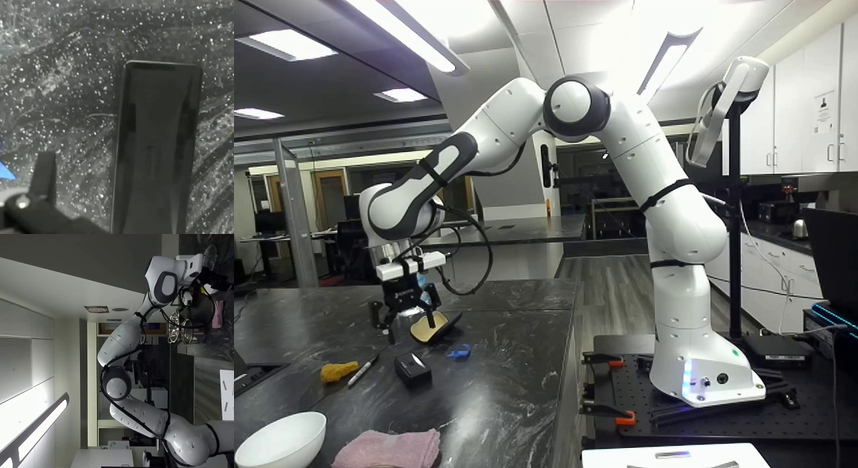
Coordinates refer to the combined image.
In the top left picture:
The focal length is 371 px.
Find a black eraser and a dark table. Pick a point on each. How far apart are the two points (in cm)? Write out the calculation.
Black eraser: at (157, 133), depth: about 25.1 cm
Dark table: at (42, 32), depth: about 24.5 cm
Gap in the image plane: about 10.2 cm
Depth gap = 25.1 - 24.5 = 0.6 cm
Straight-line distance = sqrt(gap in the image plane^2 + depth gap^2) = sqrt(10.2^2 + 0.6^2) = 10.2 cm
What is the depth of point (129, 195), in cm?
26.0
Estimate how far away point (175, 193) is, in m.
0.258
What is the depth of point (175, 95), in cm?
24.6
